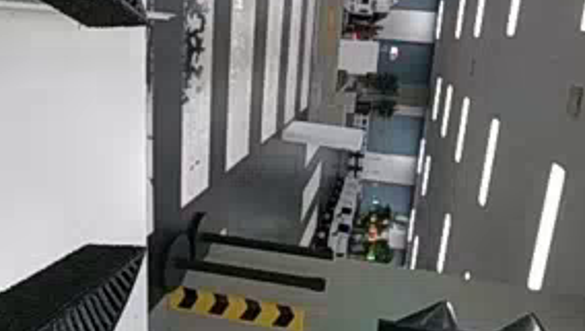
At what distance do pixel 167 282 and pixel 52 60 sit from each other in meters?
2.27

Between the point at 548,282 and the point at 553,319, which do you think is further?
the point at 548,282

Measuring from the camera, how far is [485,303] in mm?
2787

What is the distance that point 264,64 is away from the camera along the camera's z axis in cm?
397.6

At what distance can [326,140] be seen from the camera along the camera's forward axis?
16.842ft

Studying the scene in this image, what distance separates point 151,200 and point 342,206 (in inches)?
347.39

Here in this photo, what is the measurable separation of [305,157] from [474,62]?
374.4 centimetres

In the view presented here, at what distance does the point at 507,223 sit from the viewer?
5.18 meters

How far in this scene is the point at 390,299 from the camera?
9.159 feet

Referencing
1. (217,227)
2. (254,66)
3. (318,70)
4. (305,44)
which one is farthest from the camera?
(318,70)

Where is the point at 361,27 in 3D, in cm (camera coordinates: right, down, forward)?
(152.8, -306.3, 968.1)

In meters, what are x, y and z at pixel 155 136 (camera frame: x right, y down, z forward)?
(-0.679, -0.146, 2.229)

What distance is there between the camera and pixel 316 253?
2865 millimetres

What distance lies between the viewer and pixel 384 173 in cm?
1262.7

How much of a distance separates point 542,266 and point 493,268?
157.1 cm

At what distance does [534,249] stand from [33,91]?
467.8 centimetres

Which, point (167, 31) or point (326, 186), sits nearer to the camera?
point (167, 31)

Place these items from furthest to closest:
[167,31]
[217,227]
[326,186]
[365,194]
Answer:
1. [365,194]
2. [326,186]
3. [217,227]
4. [167,31]

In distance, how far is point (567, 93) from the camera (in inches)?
151.59

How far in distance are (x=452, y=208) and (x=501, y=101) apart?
293.1 centimetres

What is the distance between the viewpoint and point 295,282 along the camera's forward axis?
96.97 inches

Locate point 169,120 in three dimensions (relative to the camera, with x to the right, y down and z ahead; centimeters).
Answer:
(-64.7, -24.2, 236.9)

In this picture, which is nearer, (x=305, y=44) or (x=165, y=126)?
(x=165, y=126)
